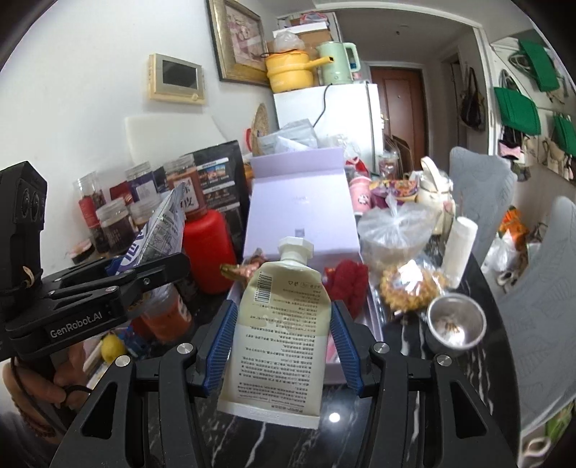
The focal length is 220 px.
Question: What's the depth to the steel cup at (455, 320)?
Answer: It's about 24.8cm away.

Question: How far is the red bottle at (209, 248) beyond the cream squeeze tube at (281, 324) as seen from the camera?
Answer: Around 27.9cm, I think.

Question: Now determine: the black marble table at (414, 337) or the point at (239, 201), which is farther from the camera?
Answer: The point at (239, 201) is further away.

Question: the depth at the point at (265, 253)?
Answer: I'd say 42.1cm.

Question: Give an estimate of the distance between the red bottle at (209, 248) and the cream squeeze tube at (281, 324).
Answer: Around 31.0cm, point to point.

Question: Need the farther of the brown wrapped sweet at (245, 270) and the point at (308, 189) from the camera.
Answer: The point at (308, 189), it's more distant.

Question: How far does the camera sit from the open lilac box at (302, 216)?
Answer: Looks like 44.7cm.

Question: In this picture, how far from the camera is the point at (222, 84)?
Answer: 67.6cm or so.

